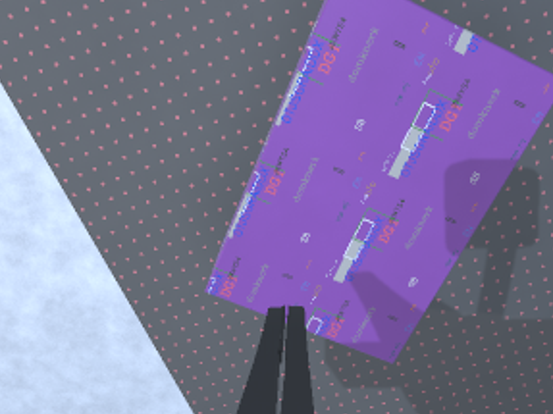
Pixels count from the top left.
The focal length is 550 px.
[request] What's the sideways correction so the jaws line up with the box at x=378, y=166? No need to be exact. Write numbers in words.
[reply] four centimetres to the right
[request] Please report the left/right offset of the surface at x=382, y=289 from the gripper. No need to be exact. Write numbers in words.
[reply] five centimetres to the right
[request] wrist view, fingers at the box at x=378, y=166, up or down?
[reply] up
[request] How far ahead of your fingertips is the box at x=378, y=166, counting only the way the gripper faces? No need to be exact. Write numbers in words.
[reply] twelve centimetres
